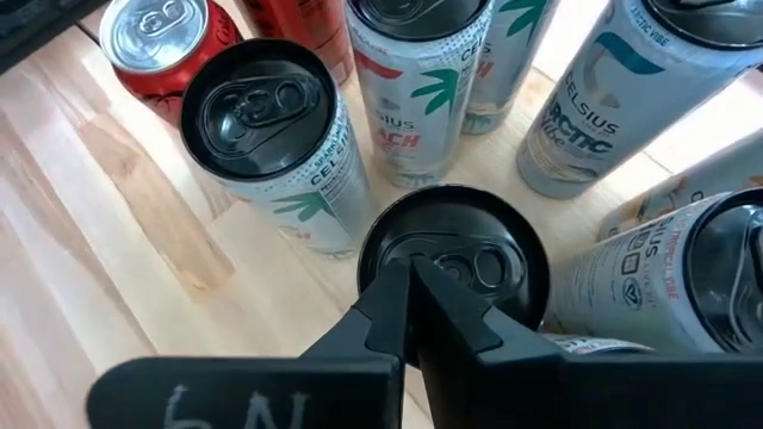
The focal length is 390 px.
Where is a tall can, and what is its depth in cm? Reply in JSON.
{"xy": [669, 48], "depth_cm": 12.8}
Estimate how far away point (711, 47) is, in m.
0.12
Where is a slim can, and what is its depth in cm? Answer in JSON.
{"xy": [266, 129], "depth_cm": 12.7}
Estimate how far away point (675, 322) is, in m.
0.11
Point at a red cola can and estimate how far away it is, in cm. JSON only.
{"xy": [162, 35], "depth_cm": 18.0}
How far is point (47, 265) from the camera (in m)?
0.33
